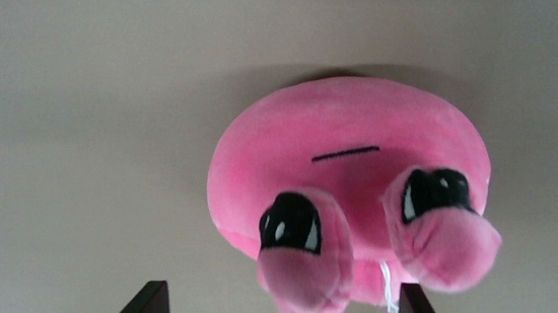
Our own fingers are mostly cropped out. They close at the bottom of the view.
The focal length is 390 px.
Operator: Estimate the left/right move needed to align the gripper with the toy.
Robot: right: 3.0 centimetres
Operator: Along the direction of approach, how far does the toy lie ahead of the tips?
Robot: 3.3 centimetres
